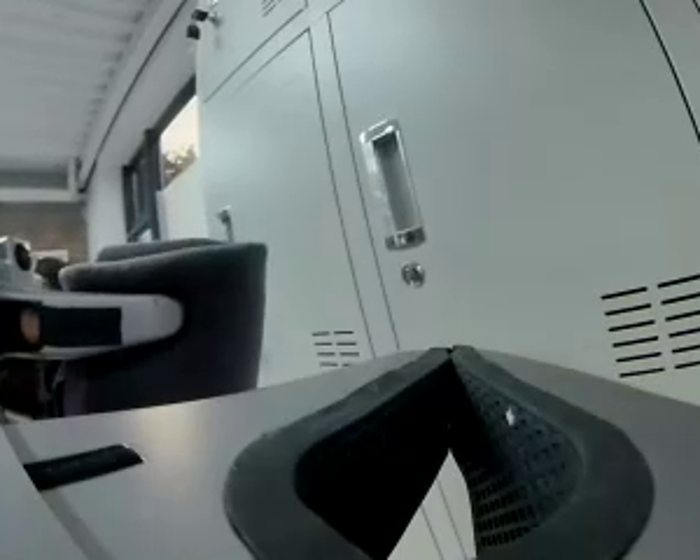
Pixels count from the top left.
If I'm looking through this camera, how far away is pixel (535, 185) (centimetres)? approx. 20.1 cm
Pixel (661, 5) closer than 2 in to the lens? no
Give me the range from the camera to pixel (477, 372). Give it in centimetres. approx. 9.5 cm
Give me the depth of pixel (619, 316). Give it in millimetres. approx. 183 mm
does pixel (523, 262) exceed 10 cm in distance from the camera yes
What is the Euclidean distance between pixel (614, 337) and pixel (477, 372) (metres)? approx. 0.159 m
